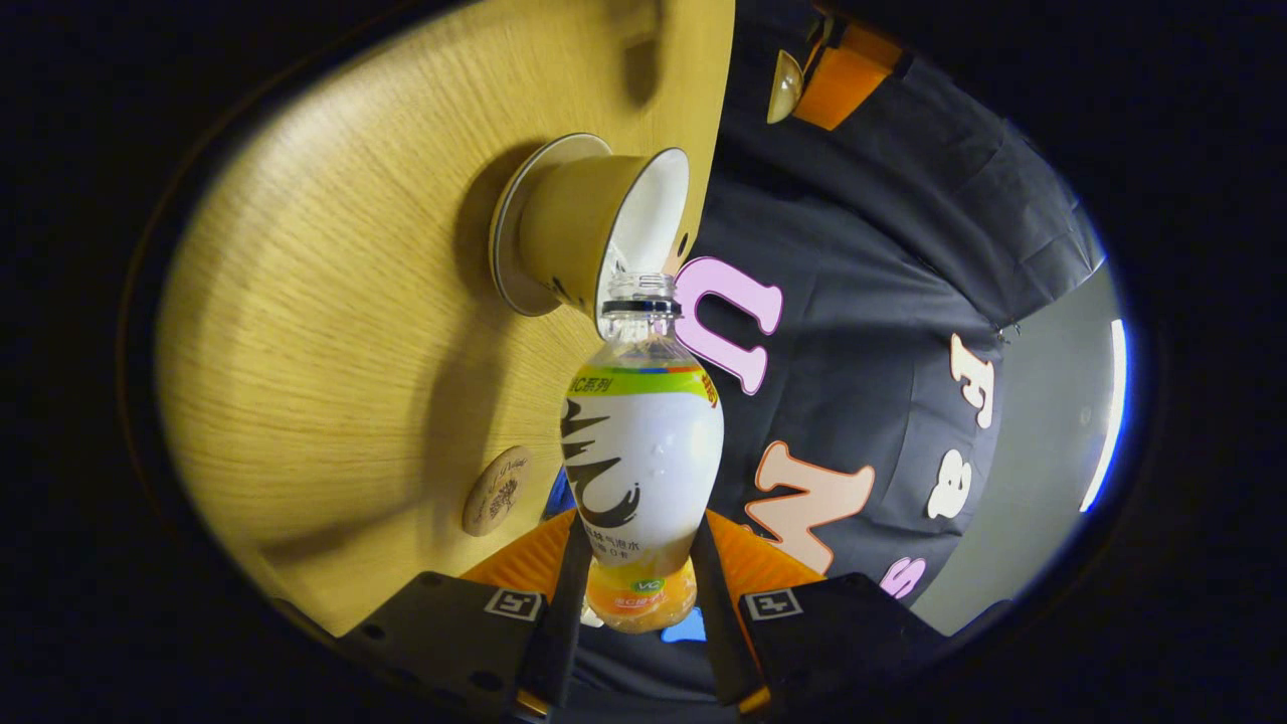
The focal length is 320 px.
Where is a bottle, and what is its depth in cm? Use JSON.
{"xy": [640, 405], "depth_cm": 10.7}
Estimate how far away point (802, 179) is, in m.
0.680
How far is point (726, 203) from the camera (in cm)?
80.3
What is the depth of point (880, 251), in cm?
74.8
